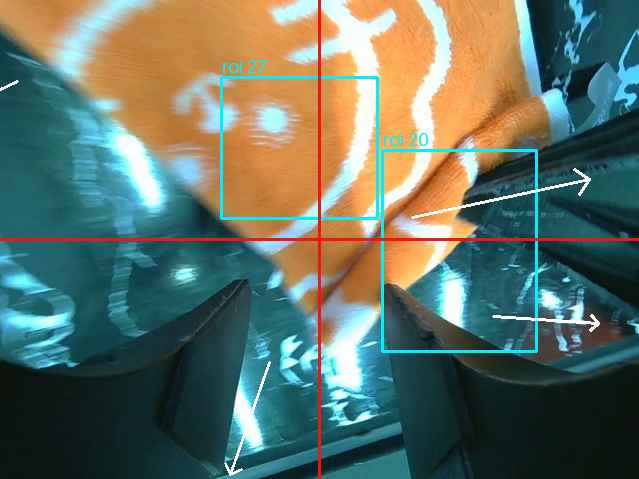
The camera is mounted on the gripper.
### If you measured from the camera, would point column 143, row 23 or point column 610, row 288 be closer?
Point column 143, row 23.

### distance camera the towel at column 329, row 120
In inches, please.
5.3 inches.

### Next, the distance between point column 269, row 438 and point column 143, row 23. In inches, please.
8.8 inches.

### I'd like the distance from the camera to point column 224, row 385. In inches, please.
4.4 inches.

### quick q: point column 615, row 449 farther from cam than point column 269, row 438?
No.

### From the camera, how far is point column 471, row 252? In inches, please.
8.0 inches.

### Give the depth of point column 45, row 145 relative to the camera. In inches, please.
5.4 inches.

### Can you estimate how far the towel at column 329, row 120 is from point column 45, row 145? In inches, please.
4.0 inches.

